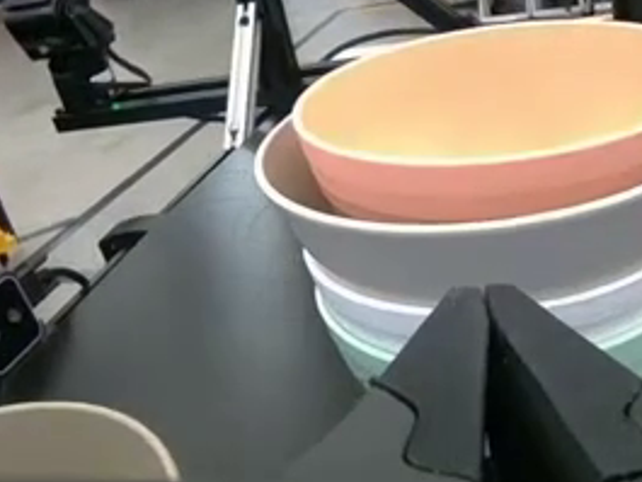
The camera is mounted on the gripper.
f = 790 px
Which object has the greater depth, the spot at (456, 194) or the coral-pink bowl at (509, 110)?
The coral-pink bowl at (509, 110).

Roughly how much farther back than the spot at (558, 132) is the spot at (253, 362), in inches? A rough figure will do.
4 inches.

distance from camera to the spot at (342, 410), in inches? A rough figure will do.
14 inches.

Of the spot at (342, 325) and the spot at (241, 124), which sits deeper in the scene?
The spot at (241, 124).

